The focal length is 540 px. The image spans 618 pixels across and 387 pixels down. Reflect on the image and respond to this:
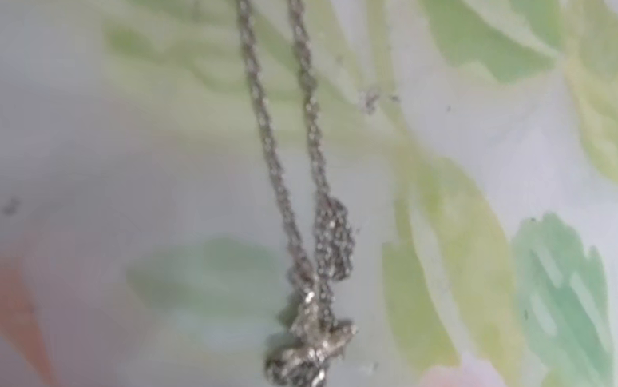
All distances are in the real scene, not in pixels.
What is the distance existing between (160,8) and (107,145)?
1.7cm

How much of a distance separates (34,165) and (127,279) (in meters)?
0.016

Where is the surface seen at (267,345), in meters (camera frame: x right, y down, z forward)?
(-0.006, 0.021, 0.081)

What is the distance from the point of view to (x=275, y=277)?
81 millimetres

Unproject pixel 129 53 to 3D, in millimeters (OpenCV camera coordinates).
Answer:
(-21, -15, 72)

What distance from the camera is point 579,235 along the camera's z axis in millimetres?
102

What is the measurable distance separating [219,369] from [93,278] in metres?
0.020

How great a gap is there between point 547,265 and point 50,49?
0.086 meters

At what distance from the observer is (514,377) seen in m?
0.099

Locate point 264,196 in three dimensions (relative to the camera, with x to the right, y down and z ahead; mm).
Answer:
(-6, 1, 79)

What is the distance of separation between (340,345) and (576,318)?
5.4 centimetres

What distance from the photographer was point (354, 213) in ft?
0.276

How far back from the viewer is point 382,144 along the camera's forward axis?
0.085 meters

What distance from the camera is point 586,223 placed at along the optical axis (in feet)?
0.334

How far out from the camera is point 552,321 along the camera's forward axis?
0.101m

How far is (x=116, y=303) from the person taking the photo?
74mm

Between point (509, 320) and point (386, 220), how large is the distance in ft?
0.110

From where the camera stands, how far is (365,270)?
86mm
